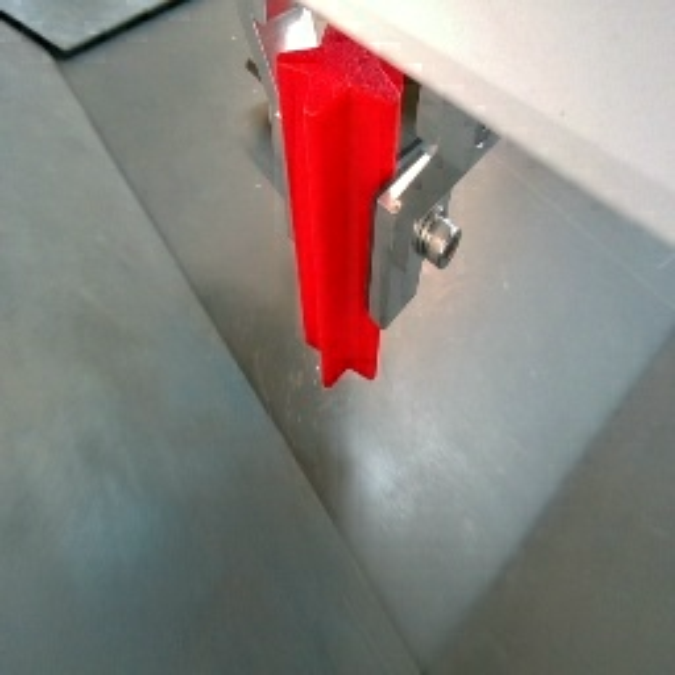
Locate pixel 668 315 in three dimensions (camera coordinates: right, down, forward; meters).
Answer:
(0.227, -0.011, 0.273)

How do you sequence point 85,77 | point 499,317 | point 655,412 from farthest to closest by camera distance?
1. point 85,77
2. point 499,317
3. point 655,412

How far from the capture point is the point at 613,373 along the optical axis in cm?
25.7

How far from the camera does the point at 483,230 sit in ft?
1.004

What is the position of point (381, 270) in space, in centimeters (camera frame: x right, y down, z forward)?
(1.5, -1.5, 12.3)

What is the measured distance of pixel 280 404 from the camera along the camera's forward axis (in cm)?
25.3

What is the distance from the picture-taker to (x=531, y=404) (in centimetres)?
24.9

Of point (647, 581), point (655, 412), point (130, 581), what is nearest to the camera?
point (130, 581)

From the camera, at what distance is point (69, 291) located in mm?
206

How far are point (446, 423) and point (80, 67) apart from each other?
42.8 cm

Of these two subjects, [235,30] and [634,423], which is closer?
[634,423]

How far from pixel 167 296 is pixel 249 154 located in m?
0.139

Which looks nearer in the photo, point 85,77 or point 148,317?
point 148,317

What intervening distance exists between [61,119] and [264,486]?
0.935 feet

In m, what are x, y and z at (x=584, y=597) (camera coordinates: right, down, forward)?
(0.109, 0.083, 0.174)

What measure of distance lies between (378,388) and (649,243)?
0.729 ft

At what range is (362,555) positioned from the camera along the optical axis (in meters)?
0.217

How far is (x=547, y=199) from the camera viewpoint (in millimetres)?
319

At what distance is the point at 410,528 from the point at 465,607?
0.038 metres

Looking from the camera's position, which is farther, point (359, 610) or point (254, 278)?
point (254, 278)

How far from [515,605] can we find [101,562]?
0.175m

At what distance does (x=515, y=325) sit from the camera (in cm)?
27.2

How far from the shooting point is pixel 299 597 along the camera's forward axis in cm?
17.2
